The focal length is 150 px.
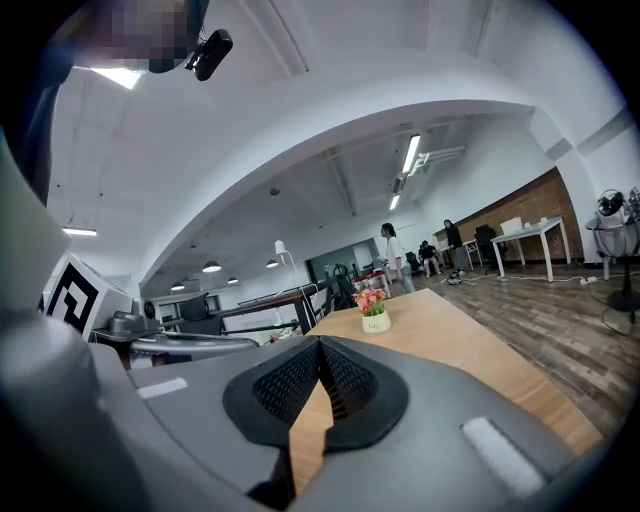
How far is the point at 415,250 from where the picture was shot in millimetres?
4778

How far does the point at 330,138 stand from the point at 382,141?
2.318 meters

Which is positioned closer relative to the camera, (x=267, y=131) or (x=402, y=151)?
(x=267, y=131)

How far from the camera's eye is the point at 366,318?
614 mm

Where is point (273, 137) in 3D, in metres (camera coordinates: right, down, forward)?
(-0.447, -1.135, 1.129)

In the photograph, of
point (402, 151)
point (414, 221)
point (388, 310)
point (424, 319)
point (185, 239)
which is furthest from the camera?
point (414, 221)

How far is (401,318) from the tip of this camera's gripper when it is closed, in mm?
689

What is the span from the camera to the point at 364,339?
0.564 m

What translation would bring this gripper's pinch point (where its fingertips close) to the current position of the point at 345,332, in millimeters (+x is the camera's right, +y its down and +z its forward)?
(123, 305, 596)

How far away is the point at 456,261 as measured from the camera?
116.00 inches

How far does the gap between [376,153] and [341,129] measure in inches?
97.92

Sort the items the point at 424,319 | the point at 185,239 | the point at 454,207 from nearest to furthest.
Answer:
the point at 424,319 < the point at 185,239 < the point at 454,207

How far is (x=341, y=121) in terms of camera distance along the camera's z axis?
92.7cm

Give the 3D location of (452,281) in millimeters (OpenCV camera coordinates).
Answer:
(2803, 452, 2632)

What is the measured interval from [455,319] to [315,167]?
3.359 m

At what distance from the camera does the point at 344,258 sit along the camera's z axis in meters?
5.353

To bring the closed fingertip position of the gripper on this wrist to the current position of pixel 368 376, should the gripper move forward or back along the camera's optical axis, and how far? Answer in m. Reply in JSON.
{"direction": "back", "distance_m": 0.046}

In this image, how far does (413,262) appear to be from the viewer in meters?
4.782

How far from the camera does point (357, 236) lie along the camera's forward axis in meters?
5.209

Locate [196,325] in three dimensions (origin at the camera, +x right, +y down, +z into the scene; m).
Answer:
(-0.815, 0.423, 0.766)

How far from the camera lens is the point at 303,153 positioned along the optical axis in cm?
113.2

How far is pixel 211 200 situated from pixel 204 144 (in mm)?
791

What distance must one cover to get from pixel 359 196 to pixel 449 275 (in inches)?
137.48

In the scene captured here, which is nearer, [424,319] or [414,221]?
[424,319]

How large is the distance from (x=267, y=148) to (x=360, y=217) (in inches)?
180.68

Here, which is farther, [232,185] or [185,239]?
[185,239]

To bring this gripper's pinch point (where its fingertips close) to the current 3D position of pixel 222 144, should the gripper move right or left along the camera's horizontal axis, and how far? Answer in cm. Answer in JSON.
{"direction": "left", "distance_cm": 117.9}
